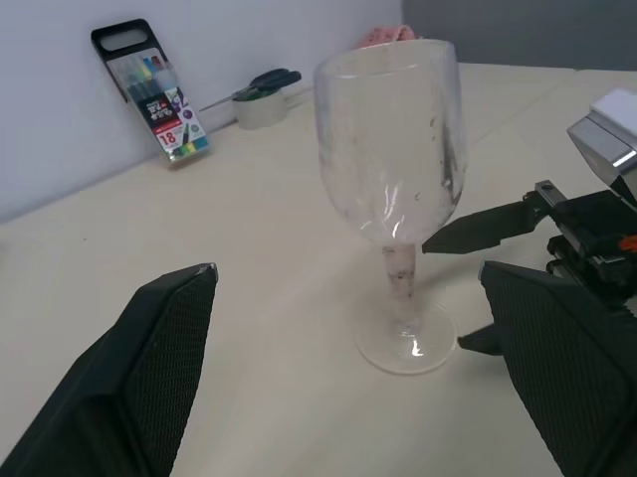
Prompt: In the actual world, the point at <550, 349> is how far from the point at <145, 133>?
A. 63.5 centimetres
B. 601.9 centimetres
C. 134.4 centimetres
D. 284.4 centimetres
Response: A

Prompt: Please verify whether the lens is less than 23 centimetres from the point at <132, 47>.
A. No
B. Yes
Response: A

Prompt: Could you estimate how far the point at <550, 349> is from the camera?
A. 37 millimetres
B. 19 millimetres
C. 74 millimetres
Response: C

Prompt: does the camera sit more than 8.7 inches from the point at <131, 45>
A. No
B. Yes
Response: B

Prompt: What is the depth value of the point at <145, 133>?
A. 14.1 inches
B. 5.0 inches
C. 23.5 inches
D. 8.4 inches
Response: C

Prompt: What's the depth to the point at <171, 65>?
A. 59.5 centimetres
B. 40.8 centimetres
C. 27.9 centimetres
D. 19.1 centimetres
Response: A

